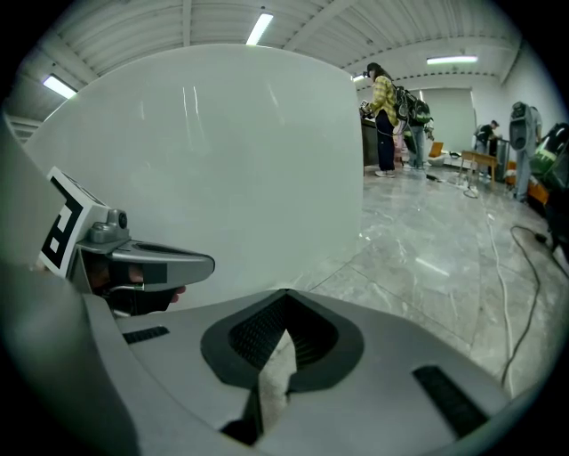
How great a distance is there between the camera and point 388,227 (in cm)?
49.9

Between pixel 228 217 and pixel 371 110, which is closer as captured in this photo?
pixel 228 217

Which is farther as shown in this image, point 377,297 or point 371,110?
point 371,110

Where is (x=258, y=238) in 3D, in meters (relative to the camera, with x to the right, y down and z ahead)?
(-0.056, 0.027, 0.267)

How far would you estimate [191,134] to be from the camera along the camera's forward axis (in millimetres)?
153

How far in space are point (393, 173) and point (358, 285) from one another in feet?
5.83

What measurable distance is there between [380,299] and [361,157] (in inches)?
15.83

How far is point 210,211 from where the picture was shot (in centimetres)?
20.5

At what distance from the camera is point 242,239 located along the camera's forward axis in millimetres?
249

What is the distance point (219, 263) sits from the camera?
23.8 centimetres

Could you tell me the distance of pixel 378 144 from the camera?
1.31 m

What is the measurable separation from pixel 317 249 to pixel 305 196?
0.545ft

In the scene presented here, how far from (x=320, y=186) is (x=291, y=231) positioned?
0.417 feet

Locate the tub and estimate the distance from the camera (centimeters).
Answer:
(222, 160), 19.0 centimeters

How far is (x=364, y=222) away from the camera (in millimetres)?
576

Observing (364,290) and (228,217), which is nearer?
(228,217)

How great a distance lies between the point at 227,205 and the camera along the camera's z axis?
0.710 ft

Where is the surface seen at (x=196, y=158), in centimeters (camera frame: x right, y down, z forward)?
(-13.5, -10.1, 16.9)
